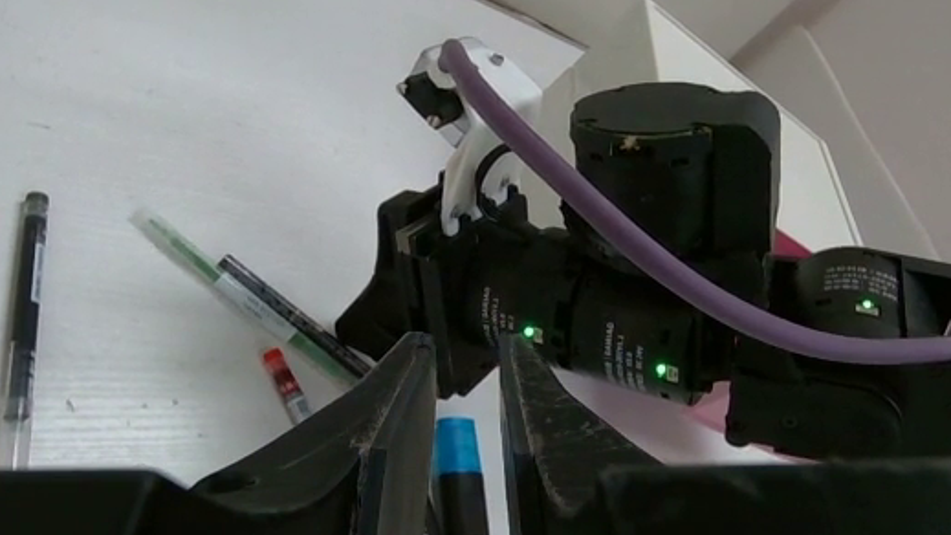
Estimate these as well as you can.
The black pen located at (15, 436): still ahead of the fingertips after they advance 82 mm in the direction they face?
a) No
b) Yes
a
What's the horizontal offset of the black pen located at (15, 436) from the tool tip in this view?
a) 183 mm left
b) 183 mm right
a
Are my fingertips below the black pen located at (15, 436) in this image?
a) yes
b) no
b
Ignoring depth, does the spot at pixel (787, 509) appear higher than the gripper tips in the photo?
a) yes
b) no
b
